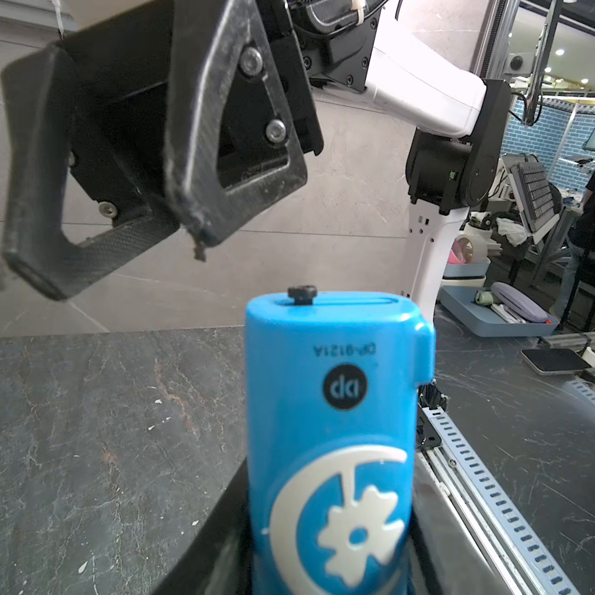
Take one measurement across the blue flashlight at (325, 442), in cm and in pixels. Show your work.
Actual size ≈ 3.2 cm
Endpoints: (248, 442), (415, 442)
Size in the image = 415 − 248 = 167 px
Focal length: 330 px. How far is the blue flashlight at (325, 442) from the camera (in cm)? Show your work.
Distance = focal length × actual size / size in the image = 330 × 3.2 / 167 = 6.3 cm
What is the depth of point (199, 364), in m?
0.604
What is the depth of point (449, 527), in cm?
7.1
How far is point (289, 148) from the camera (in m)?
0.128
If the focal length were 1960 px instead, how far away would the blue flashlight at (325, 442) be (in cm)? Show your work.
Distance = focal length × actual size / size in the image = 1960 × 3.2 / 167 = 37.6 cm
